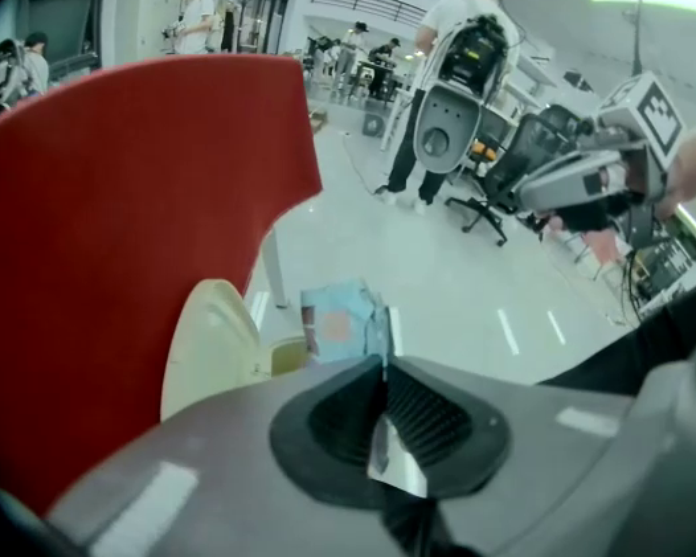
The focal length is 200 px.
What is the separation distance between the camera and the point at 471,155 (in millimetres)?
1617

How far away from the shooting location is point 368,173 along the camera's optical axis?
1621 mm

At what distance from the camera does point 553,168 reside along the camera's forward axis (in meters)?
0.13

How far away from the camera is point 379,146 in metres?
2.12

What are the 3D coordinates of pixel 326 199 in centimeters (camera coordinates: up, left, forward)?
(53.4, 15.7, 129.0)

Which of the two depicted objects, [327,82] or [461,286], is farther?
[327,82]

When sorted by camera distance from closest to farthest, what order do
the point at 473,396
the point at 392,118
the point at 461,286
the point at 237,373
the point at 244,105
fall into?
the point at 473,396
the point at 244,105
the point at 237,373
the point at 461,286
the point at 392,118

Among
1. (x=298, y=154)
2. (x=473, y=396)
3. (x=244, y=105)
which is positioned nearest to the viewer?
(x=473, y=396)

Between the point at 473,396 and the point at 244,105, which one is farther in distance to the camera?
the point at 244,105

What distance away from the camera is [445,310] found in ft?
3.15

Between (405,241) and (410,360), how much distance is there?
1178 millimetres

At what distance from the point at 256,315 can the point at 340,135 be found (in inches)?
90.82

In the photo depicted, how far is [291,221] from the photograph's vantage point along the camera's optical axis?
110.4 cm

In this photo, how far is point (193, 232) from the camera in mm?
143

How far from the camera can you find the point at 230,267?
225mm

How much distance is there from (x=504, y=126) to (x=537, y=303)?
225.2cm

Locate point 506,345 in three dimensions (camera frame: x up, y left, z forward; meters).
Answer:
(-0.404, -0.863, 0.888)

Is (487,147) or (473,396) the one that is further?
(487,147)

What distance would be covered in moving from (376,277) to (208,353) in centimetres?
87.7

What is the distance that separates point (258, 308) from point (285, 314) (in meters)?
0.11

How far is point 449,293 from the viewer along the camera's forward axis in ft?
3.38

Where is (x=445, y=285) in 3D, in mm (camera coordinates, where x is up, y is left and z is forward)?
(-45, -553, 1055)

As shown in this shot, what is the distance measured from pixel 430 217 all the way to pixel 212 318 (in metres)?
1.55
